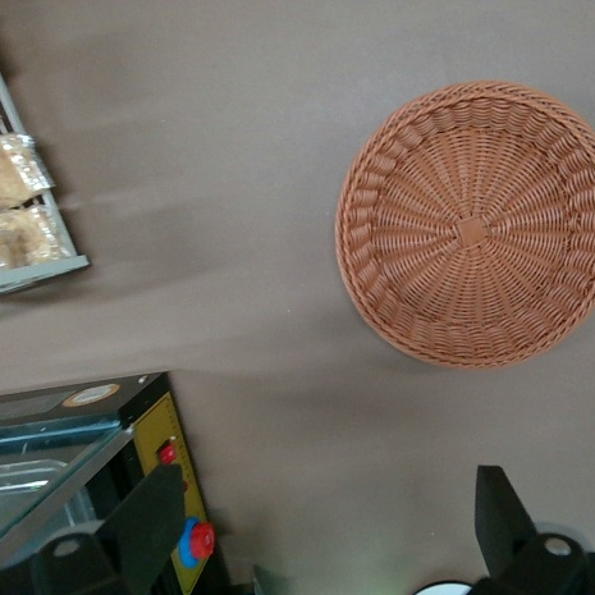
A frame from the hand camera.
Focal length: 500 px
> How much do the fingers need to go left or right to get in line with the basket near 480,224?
Right: 135 mm
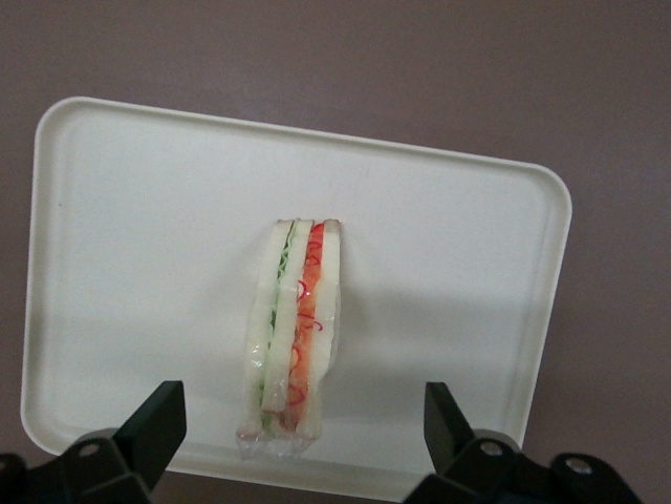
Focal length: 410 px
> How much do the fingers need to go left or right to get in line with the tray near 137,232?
Left: 132 mm
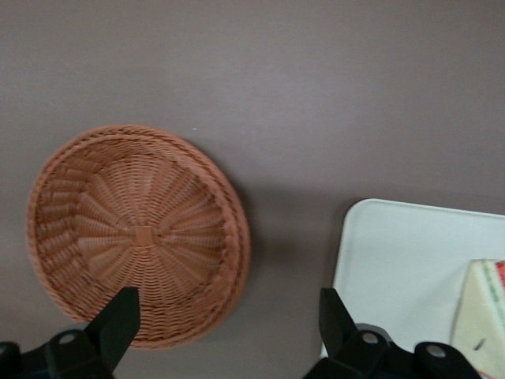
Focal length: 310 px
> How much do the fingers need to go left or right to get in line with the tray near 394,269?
Right: 201 mm
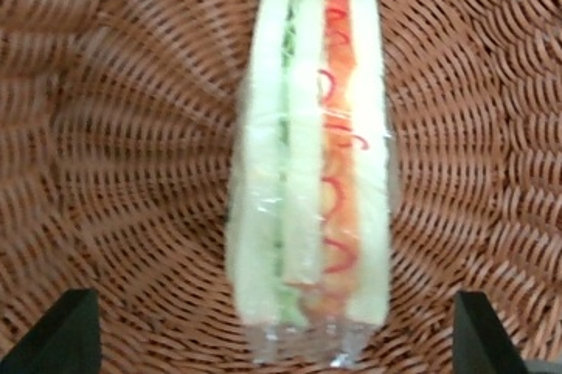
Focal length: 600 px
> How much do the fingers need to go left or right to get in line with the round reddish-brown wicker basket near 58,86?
Left: 111 mm
